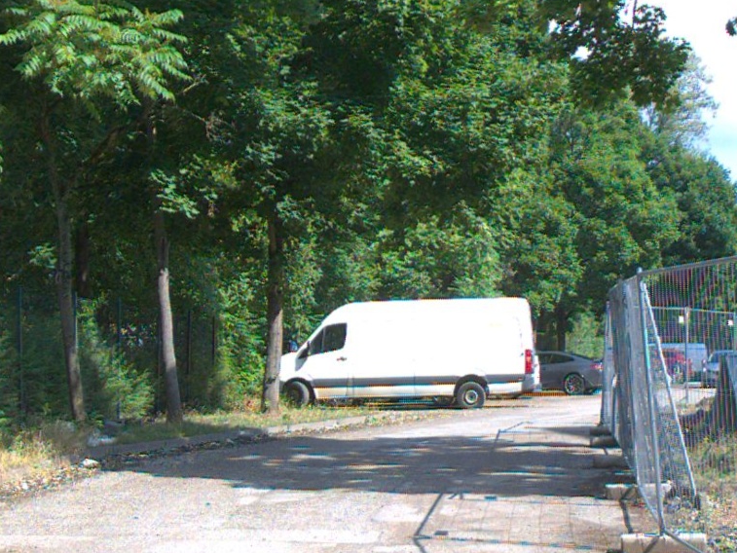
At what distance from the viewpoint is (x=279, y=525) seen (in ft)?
44.3

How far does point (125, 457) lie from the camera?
2030cm

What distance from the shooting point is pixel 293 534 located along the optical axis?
12830 millimetres

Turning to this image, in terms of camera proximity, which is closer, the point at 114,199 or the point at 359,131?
the point at 359,131

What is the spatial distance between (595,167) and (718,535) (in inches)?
2141

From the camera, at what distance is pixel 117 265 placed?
37.0 m

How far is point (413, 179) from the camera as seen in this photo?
29.6 m

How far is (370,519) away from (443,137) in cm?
1588

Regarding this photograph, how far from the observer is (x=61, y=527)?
13246mm

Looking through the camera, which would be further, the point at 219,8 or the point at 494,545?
the point at 219,8

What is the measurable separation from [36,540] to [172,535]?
3.63 ft

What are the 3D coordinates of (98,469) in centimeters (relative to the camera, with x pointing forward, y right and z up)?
(1817, -314, -215)

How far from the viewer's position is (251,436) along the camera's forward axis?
80.0 ft

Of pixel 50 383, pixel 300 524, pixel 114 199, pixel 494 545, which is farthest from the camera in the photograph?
pixel 114 199

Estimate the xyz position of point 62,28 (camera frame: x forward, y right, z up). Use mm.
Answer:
(16879, -3271, 2522)

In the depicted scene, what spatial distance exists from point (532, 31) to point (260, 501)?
5.76 metres

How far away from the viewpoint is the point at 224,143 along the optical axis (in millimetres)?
25572

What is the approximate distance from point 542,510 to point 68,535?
427 centimetres

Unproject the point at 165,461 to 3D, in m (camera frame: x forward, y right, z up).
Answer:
(19.58, -2.55, -2.21)

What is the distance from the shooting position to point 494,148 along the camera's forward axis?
28.9m

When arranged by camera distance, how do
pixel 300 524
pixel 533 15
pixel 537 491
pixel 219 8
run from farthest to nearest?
pixel 219 8
pixel 533 15
pixel 537 491
pixel 300 524

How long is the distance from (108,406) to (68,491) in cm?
954

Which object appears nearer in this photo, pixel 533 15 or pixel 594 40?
pixel 533 15
